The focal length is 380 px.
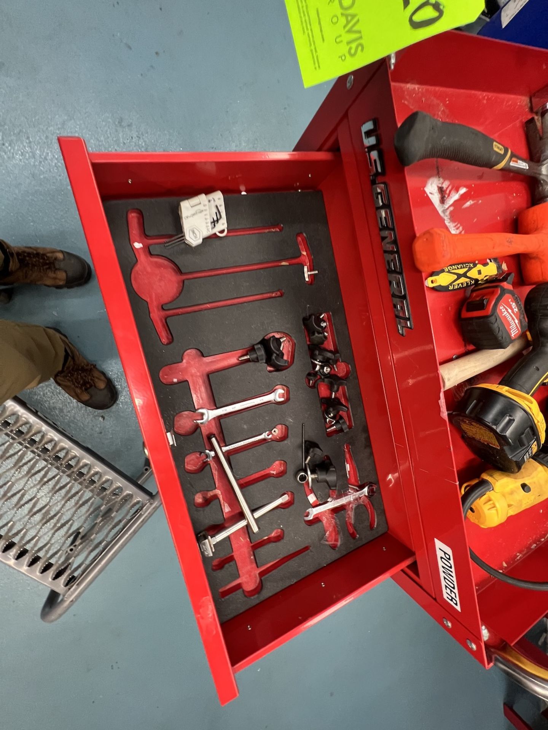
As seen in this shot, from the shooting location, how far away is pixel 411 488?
69 centimetres

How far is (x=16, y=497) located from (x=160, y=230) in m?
0.80

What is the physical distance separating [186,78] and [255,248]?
0.71m

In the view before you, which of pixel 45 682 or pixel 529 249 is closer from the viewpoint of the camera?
pixel 529 249

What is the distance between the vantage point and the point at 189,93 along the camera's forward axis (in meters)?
1.06

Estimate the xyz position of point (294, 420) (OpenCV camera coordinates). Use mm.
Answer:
(40, 107, 734)

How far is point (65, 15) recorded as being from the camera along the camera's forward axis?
38.3 inches

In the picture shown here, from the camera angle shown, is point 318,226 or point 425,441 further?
point 318,226

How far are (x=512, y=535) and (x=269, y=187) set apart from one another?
806 mm

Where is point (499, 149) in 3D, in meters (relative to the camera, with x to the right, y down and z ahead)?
(0.34, -0.32, 0.58)

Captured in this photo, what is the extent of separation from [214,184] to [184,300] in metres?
0.20

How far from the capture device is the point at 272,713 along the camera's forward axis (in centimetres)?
118

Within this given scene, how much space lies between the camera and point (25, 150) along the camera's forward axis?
0.96 m

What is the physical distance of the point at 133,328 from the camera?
19.9 inches

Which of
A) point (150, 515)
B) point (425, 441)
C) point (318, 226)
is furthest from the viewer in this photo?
point (150, 515)

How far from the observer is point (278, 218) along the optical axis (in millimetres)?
706

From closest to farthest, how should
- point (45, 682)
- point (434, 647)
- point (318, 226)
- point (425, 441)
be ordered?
point (425, 441) → point (318, 226) → point (45, 682) → point (434, 647)

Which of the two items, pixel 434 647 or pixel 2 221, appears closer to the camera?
pixel 2 221

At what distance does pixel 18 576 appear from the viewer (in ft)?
3.44

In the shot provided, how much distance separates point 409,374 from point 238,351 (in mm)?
295

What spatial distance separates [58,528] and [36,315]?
56 cm

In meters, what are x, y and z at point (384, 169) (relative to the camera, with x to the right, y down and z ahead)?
(0.16, -0.28, 0.54)

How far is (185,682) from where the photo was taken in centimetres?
113
